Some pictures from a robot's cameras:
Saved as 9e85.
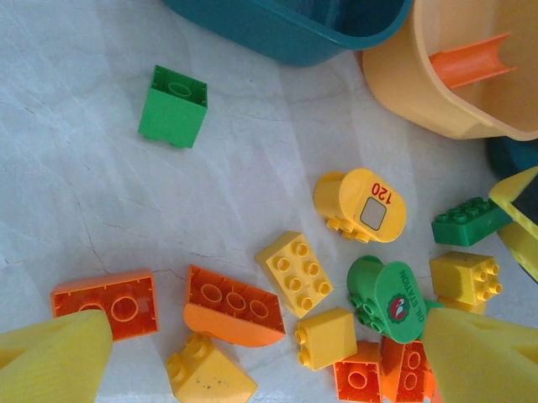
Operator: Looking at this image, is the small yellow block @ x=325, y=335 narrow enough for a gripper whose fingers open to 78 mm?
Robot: Yes
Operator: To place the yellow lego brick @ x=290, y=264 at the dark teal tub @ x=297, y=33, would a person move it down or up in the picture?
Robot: Up
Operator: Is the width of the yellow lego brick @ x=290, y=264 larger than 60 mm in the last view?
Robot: No
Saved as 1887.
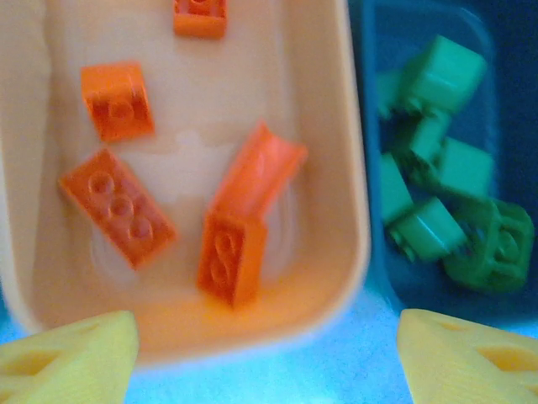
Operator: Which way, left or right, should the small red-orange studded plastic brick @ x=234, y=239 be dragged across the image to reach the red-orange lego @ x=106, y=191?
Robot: Left
